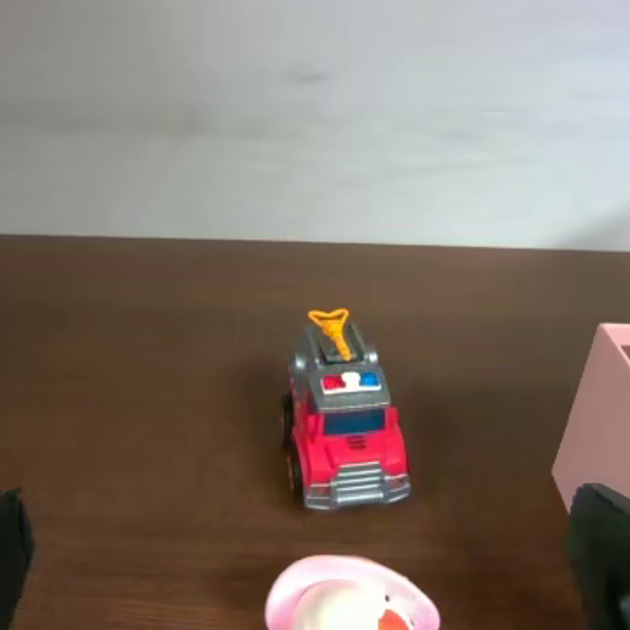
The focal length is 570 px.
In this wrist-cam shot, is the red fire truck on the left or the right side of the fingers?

right

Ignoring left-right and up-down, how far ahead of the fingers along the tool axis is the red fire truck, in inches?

6.7 inches

